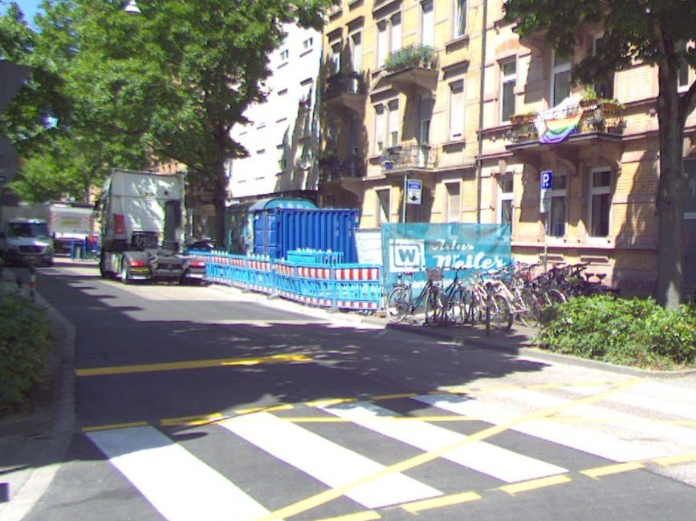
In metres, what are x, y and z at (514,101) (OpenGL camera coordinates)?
(5.02, 4.65, -23.66)

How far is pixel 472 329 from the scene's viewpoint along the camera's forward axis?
14.4 meters

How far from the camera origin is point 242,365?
10212 millimetres

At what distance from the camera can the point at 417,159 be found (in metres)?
29.0

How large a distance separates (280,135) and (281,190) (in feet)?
13.0

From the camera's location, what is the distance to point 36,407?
790 centimetres

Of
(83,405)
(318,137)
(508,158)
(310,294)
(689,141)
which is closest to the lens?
(83,405)

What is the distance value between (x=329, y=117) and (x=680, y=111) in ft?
69.0

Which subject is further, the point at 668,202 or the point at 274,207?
the point at 274,207

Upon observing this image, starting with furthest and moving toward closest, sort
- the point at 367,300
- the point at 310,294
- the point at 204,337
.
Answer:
the point at 310,294 > the point at 367,300 > the point at 204,337

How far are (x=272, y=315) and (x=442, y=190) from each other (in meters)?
11.2

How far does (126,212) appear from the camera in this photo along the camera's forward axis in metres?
31.3

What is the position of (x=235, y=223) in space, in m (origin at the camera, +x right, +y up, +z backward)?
(-3.64, 1.22, -27.93)

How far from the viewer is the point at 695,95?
17246 millimetres

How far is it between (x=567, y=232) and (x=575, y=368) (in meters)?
11.8

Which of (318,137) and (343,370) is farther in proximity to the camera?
(318,137)

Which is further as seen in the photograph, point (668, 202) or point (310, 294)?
point (310, 294)

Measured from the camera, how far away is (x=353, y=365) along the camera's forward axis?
34.0 feet

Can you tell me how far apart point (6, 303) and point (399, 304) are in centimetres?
908

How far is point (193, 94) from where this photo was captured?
34654mm

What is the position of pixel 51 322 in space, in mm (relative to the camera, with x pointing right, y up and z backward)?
(-5104, -1059, -15204)

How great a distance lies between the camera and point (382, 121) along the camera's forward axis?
3163 cm

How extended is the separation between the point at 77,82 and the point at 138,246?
22.9ft
